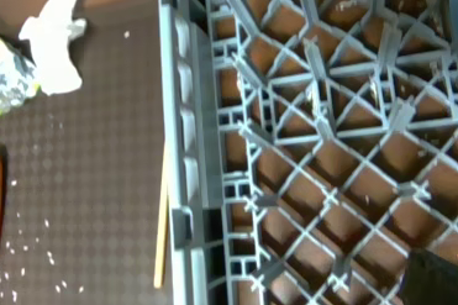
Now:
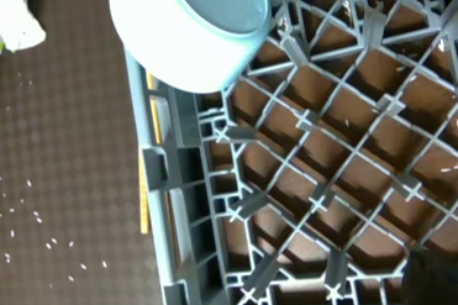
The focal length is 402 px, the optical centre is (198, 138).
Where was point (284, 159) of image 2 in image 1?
[304, 229]
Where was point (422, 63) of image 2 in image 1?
[445, 152]
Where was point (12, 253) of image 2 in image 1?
[20, 292]
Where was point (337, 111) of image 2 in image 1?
[359, 188]
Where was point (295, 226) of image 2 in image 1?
[310, 297]
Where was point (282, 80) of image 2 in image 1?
[307, 152]
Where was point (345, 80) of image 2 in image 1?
[368, 159]
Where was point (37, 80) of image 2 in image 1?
[68, 124]
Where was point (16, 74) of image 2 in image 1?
[48, 116]
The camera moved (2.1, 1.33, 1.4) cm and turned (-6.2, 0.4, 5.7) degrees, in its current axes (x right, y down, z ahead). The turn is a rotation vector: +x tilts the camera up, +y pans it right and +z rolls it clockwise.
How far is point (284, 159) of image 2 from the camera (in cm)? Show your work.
In image 1: (304, 229)
Lens distortion: small
With the camera's turn undone = (304, 229) rotated by (6.2, -0.4, -5.7) degrees = (305, 174)
Parallax in x = 305 − 284 = 21 px
Pixels from centre = 305 − 198 = 107 px
Depth = (focal length × move right − pixels from centre × move ahead) / parallax = (402 × 2.1 − 107 × 1.4) / 21 = (844.2 − 149.8) / 21 = 694.4 / 21 = 33.1 cm
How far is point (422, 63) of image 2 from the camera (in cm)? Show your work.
In image 1: (445, 152)
Lens distortion: small
With the camera's turn undone = (445, 152) rotated by (6.2, -0.4, -5.7) degrees = (440, 84)
Parallax in y = 84 − 63 = 21 px
Pixels from centre = 84 − 138 = -54 px
Depth = (focal length × move down − pixels from centre × move ahead) / parallax = (402 × 1.33 − (-54) × 1.4) / 21 = (534.66 − (-75.6)) / 21 = 610.26 / 21 = 29.1 cm
